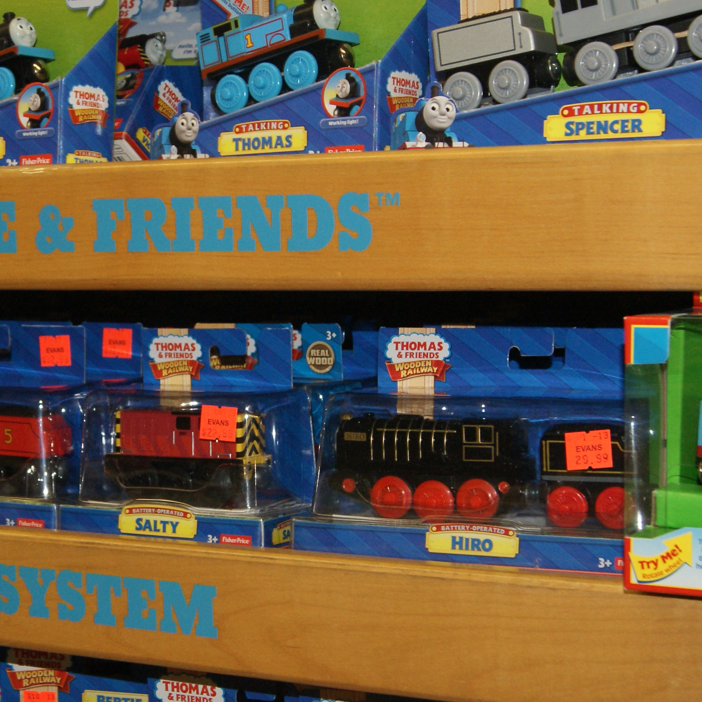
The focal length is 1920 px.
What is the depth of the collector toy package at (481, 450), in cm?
82.3
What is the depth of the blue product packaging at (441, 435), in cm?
82.3
